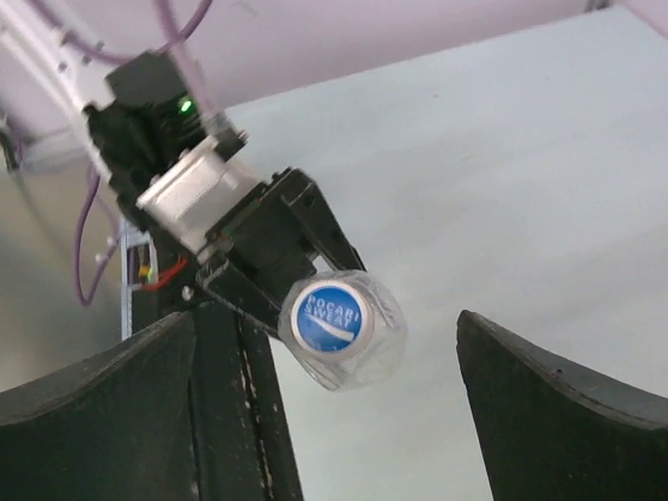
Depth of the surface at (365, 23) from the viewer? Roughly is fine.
Approximately 77 cm

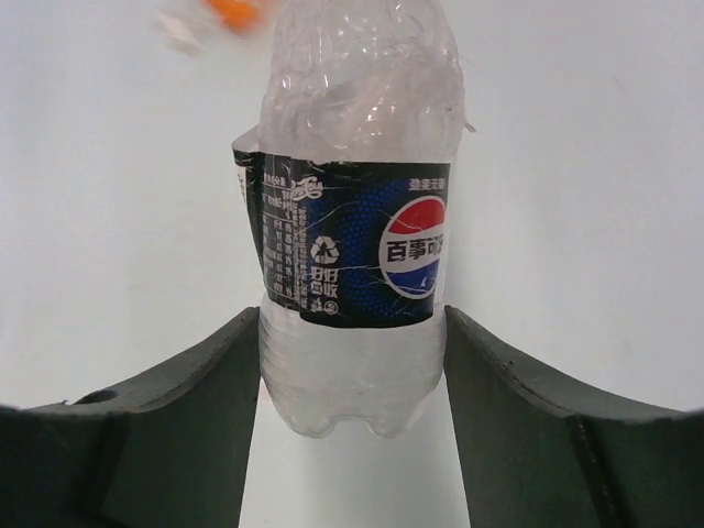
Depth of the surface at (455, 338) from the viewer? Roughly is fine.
Approximately 13 cm

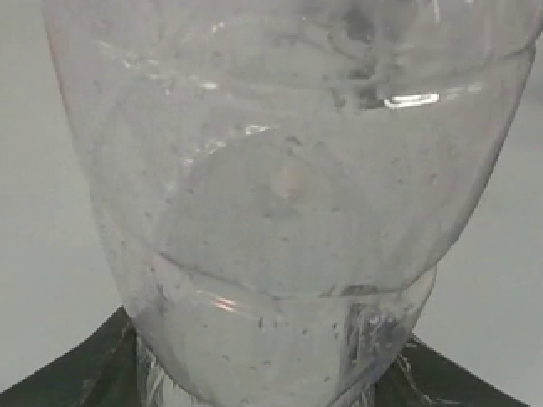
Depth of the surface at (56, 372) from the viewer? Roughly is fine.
Approximately 10 cm

